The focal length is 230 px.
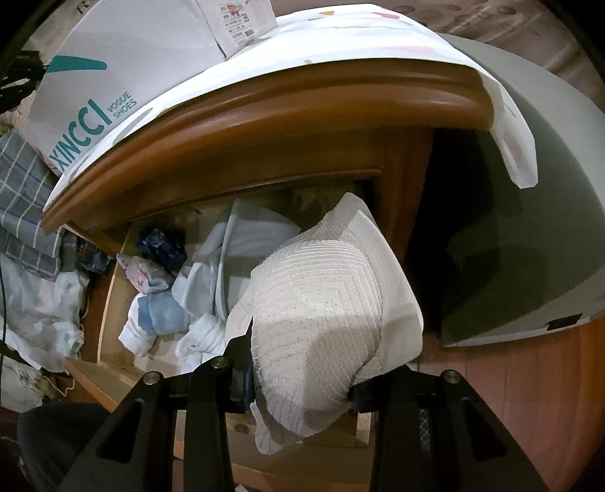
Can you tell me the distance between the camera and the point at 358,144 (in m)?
0.12

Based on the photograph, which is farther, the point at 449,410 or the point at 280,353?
the point at 280,353

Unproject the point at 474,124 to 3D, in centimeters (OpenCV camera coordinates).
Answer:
(6.8, -5.2, 6.1)

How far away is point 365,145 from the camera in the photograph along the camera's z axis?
0.12 metres

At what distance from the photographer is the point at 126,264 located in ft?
0.94

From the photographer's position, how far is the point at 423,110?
0.205 feet

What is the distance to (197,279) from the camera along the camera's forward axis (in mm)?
199

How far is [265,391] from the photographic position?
0.247 feet

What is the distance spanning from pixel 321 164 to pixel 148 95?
14.6 centimetres

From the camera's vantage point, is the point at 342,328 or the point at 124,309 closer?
the point at 342,328

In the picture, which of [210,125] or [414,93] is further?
[210,125]

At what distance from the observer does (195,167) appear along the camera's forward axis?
0.14 meters

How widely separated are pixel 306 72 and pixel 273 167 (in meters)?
0.08

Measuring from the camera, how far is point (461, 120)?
61 mm

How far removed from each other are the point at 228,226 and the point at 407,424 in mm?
202

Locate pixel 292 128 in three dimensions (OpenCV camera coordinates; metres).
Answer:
(-0.003, -0.049, 0.079)

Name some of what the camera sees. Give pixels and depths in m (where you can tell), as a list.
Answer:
- shoe box marked XINCCI (95, 76)
- open wooden drawer (110, 299): 0.261 m
- grey panel (529, 227)
